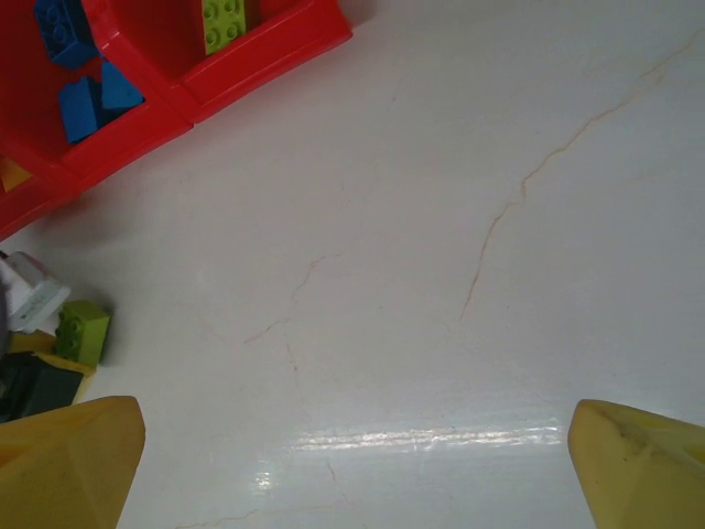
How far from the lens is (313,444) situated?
0.307 meters

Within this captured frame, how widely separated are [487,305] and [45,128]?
32.9 cm

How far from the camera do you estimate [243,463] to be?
331 mm

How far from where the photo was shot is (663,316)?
22.1 centimetres

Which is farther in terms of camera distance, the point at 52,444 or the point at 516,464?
the point at 516,464

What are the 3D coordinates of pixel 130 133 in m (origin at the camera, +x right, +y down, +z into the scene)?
(-0.148, -0.088, 0.288)

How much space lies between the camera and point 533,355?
0.809ft

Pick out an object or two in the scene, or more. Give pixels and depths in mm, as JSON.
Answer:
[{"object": "red three-bin plastic tray", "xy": [275, 49], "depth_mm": 246}, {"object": "white tabletop", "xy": [442, 220], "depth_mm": 258}]

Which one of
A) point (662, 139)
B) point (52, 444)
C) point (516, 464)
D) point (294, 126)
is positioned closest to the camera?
point (52, 444)

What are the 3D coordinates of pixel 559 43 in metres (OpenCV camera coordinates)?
(0.110, -0.117, 0.227)

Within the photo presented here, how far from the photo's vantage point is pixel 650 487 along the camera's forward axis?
0.231 feet

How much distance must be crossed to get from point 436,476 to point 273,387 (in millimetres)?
126

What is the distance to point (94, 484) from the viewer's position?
3.10 inches

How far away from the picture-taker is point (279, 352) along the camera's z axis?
1.015 ft

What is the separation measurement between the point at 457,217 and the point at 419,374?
100 mm

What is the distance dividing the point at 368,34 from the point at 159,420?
0.335m

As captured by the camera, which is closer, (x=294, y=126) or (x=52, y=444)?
(x=52, y=444)

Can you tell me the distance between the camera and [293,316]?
302mm
